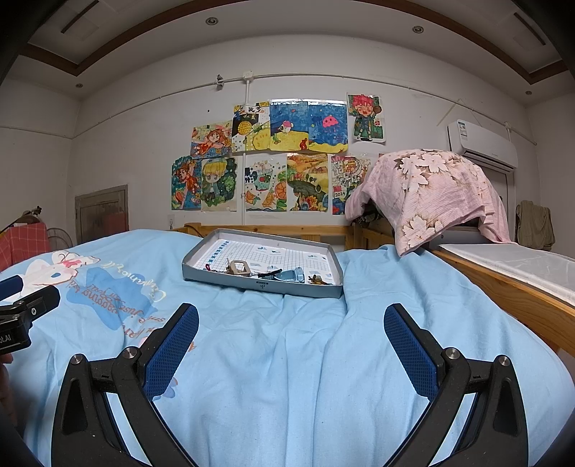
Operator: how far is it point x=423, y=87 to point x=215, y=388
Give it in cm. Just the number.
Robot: 194.9
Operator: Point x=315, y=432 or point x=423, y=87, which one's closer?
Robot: point x=315, y=432
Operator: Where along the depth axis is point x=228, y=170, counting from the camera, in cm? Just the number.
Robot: 131.5
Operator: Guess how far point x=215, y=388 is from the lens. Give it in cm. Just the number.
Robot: 17.4
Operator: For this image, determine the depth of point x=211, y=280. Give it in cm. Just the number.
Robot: 42.9
